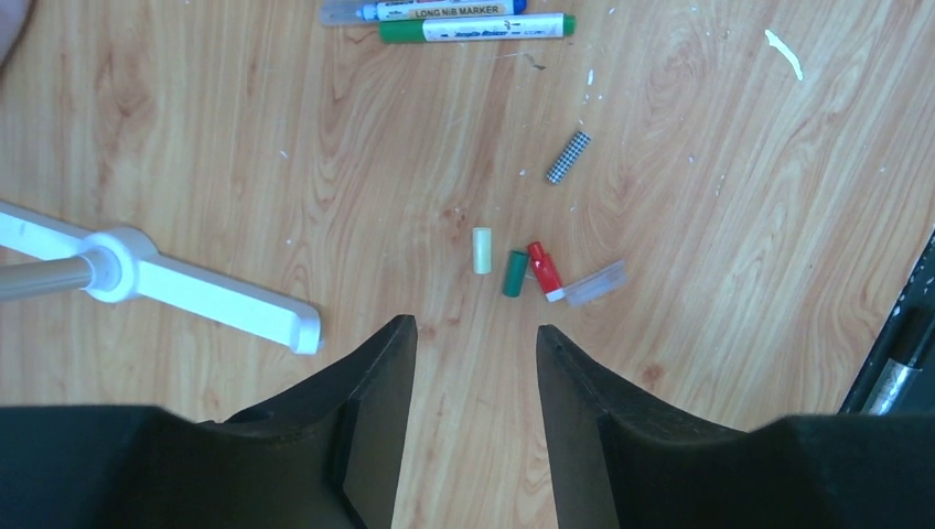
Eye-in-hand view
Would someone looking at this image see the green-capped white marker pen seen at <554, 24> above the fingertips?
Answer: yes
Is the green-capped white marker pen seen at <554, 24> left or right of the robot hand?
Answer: right
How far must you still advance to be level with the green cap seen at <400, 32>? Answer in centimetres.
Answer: roughly 22.5 centimetres
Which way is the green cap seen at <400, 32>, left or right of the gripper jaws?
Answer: left
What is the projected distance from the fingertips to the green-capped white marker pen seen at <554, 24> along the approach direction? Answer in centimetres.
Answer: roughly 20.8 centimetres
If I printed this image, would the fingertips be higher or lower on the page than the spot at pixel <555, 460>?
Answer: higher
